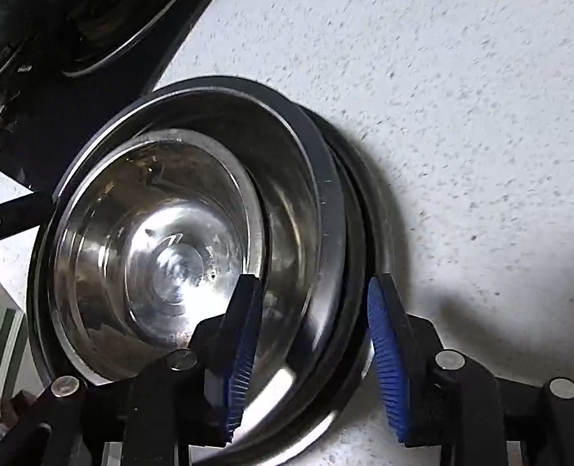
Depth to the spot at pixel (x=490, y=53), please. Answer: Around 18.0 cm.
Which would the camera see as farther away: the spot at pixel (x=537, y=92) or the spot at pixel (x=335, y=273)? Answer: The spot at pixel (x=537, y=92).
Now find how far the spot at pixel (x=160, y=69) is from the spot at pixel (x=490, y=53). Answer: Around 24.4 cm.
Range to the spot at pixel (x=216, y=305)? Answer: Around 18.1 cm.
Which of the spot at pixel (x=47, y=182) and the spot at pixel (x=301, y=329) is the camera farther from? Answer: The spot at pixel (x=47, y=182).
